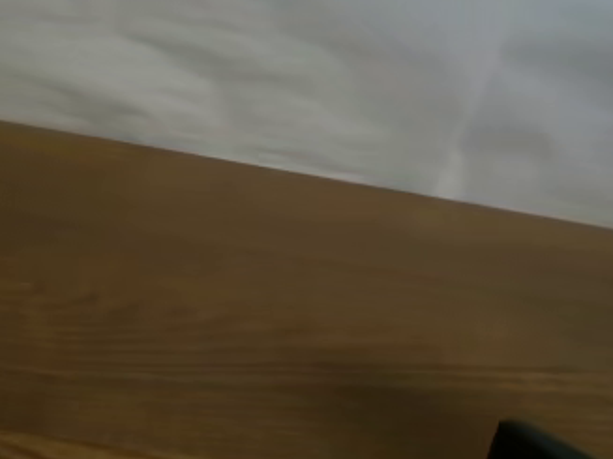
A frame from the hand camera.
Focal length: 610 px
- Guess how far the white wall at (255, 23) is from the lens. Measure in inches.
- I'd say 23 in.
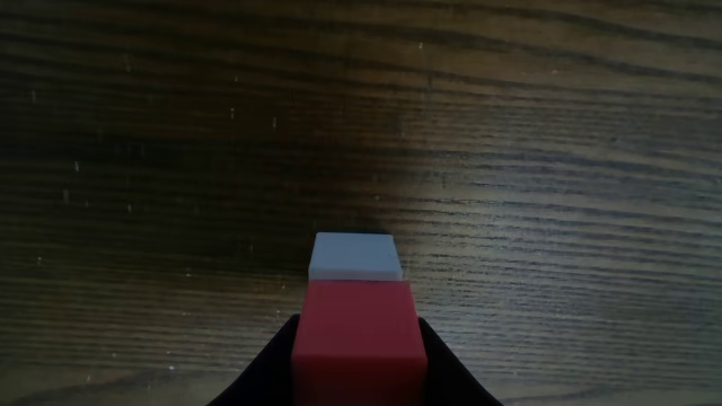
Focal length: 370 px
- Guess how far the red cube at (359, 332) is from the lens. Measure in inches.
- I'd say 3 in.
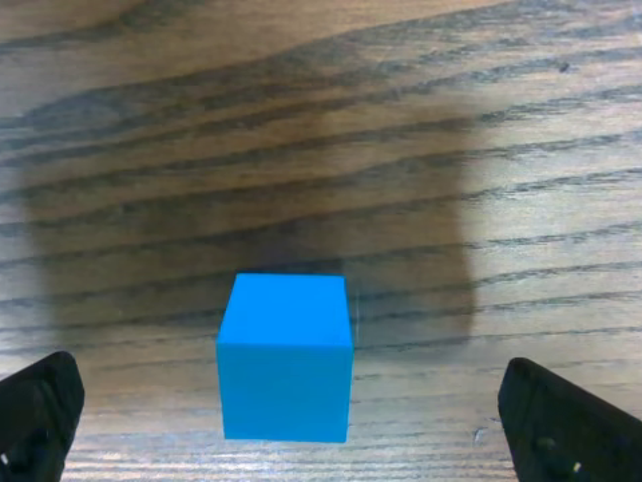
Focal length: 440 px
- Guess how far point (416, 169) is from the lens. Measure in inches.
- I'd say 4 in.
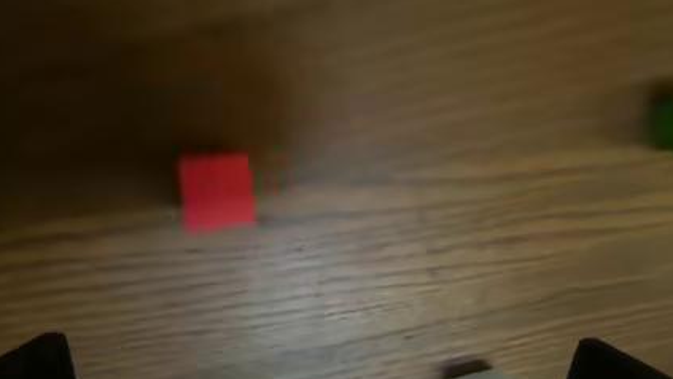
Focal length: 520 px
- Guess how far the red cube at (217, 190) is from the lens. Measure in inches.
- I'd say 8 in.
